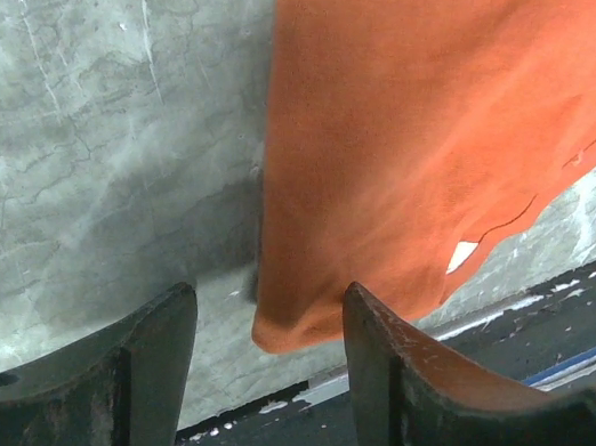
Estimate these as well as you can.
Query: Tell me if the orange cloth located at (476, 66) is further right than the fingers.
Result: Yes.
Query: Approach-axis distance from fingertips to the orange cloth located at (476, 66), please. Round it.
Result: About 4 cm.
